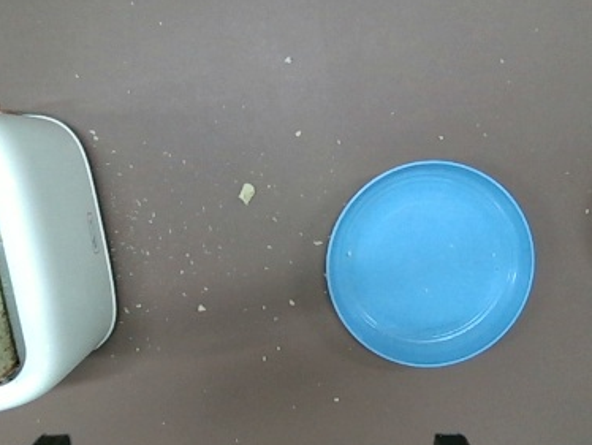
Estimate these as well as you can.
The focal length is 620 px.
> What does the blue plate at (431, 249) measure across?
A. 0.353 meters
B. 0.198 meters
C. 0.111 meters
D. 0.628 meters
B
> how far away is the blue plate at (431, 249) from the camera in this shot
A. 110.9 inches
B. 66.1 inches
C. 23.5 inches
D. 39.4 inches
C
